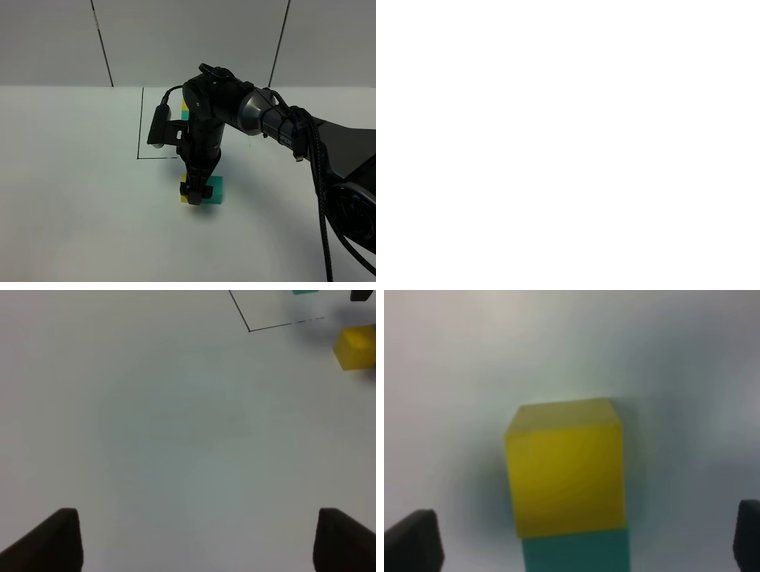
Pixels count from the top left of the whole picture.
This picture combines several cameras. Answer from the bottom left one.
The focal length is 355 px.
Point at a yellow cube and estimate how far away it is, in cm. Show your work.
Position in the image: (355, 347)
Edges: (353, 326), (356, 369)
Span in pixels = √((356 - 353)² + (369 - 326)²) = 43 px
Real span ≈ 5.7 cm
Depth = focal length × real span / span in pixels = 355 × 5.7 / 43 = 47.1 cm
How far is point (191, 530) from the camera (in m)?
0.35
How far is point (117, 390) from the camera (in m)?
0.47
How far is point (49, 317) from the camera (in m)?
0.57
